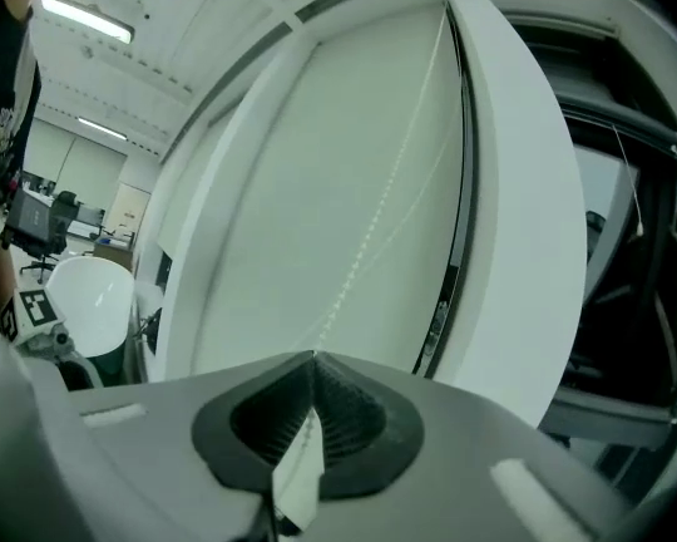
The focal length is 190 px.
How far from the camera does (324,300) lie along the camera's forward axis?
1.246 feet

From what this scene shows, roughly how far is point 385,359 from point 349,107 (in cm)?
64.6

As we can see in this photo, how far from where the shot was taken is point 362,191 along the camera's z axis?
0.379m

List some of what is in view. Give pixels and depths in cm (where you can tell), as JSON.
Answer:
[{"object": "bead chain", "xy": [379, 217]}, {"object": "blind", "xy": [296, 161], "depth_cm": 49.8}]

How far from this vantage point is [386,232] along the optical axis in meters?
0.344

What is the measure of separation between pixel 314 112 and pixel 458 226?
1.919 feet

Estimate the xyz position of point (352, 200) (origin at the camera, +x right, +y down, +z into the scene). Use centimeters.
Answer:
(3.2, -15.0, 38.6)

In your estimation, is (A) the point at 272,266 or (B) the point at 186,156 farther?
(B) the point at 186,156

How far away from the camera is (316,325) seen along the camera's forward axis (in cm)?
37.7

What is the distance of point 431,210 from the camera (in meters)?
0.313

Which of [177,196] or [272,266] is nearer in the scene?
[272,266]

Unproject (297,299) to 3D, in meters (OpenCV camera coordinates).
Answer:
(-0.089, 0.063, 0.408)

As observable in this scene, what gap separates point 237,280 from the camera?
52.0 cm

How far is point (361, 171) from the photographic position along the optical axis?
1.271 feet

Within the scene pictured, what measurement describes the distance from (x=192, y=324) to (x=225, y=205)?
0.502m

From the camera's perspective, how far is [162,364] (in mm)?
560

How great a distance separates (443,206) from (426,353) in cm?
25.0
